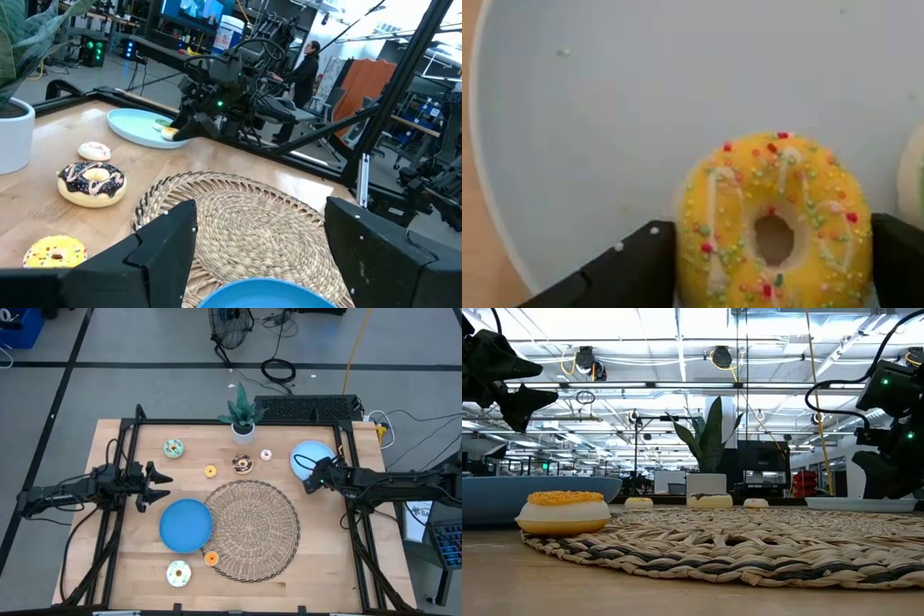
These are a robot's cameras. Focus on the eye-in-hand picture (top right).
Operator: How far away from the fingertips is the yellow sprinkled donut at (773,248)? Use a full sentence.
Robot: The Euclidean distance from the gripper fingertips to the yellow sprinkled donut at (773,248) is 0.8 cm.
